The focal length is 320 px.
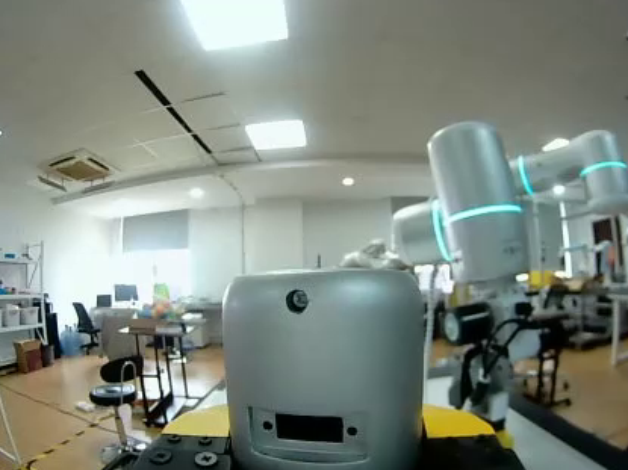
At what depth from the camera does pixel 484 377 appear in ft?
0.887

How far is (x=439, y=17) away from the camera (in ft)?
5.356

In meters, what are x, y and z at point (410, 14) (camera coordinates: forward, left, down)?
(1.648, -0.585, -1.454)

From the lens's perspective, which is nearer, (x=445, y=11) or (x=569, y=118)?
(x=445, y=11)

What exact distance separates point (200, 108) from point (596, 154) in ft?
9.678

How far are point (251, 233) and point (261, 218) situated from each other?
0.908ft

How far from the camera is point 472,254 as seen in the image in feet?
1.034

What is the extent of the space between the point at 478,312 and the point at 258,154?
12.630 ft

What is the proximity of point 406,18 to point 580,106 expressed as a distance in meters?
2.186

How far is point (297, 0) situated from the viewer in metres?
1.569

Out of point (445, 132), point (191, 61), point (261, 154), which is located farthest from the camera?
point (261, 154)

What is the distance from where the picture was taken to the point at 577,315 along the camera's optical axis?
3120mm

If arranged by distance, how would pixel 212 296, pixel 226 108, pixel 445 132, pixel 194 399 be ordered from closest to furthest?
pixel 445 132 < pixel 194 399 < pixel 226 108 < pixel 212 296

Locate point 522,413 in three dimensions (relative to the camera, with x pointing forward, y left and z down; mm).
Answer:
(399, -357, 298)

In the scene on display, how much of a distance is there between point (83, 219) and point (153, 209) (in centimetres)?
135.9

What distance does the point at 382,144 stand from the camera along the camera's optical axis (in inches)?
147.03

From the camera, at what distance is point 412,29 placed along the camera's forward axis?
179.8 cm

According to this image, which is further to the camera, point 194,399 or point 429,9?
point 194,399

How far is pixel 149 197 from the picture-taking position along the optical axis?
4556mm

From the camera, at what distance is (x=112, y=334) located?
3.577 m

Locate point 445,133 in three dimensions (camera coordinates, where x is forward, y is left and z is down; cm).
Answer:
(34.8, -15.4, -12.5)

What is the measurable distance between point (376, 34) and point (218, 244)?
154.36 inches
